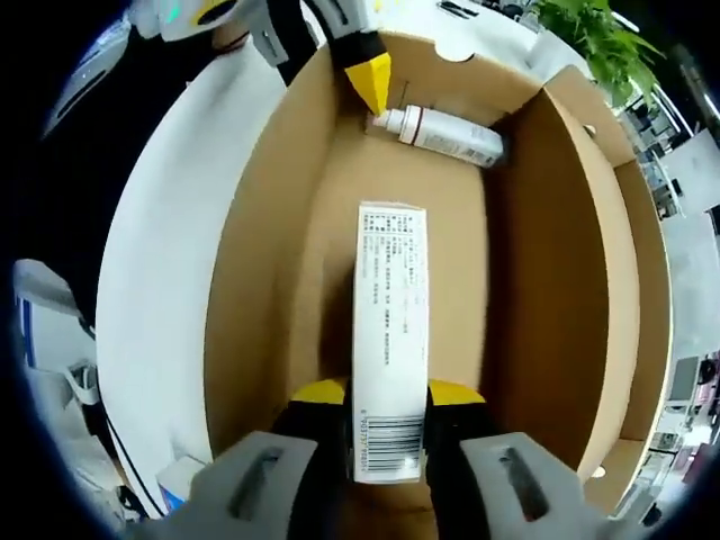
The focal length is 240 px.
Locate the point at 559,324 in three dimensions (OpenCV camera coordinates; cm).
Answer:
(10.3, 2.8, 10.2)

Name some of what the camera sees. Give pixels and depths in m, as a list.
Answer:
- white bottle (444, 133): 0.154 m
- shoe box (259, 281): 0.088 m
- white carton (388, 327): 0.082 m

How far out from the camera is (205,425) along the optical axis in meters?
0.115

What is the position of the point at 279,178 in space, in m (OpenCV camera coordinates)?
(-0.042, -0.042, 0.090)

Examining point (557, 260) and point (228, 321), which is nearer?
point (228, 321)

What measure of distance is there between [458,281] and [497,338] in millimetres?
52

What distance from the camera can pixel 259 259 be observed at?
85 millimetres

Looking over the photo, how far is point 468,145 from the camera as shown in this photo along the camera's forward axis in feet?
0.522

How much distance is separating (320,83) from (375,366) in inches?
5.65

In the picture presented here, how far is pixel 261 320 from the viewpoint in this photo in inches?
3.72

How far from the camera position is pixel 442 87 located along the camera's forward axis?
133 millimetres

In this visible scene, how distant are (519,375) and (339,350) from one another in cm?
11.8

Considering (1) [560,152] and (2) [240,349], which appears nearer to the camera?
(2) [240,349]

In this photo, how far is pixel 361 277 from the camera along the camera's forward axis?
0.085m

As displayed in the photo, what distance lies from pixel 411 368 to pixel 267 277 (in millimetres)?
71

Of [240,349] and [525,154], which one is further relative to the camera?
[525,154]

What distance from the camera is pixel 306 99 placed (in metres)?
0.089

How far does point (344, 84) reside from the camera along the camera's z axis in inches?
5.78
